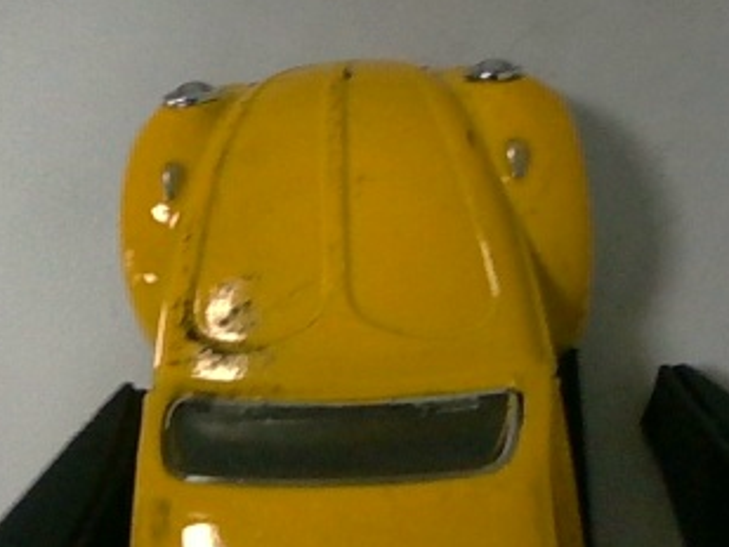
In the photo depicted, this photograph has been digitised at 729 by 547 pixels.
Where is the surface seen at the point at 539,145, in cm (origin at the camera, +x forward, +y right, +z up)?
(9.3, 1.7, 1.3)

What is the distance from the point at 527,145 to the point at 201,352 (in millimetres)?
37

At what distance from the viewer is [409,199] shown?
8.8 centimetres

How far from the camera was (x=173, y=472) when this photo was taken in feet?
0.266

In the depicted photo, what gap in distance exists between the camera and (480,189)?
0.089 metres

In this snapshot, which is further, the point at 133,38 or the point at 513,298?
the point at 133,38

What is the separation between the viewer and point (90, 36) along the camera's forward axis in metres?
0.123

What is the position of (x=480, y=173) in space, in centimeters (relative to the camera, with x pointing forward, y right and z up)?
(9.0, 1.1, 1.0)

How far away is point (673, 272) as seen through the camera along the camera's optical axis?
111mm

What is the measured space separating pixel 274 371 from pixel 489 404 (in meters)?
0.019

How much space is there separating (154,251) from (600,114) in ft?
0.182

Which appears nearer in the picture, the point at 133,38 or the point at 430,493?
the point at 430,493

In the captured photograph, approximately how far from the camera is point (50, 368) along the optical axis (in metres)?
0.118

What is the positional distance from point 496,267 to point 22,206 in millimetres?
67

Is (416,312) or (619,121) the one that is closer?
(416,312)

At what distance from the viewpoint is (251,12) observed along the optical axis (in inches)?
4.73

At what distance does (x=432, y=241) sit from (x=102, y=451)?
3.5cm

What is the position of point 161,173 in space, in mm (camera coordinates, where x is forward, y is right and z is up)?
(93, -21, 10)

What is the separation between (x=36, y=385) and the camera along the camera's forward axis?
118mm

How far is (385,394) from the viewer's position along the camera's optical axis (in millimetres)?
83

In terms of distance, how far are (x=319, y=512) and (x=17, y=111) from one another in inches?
2.93
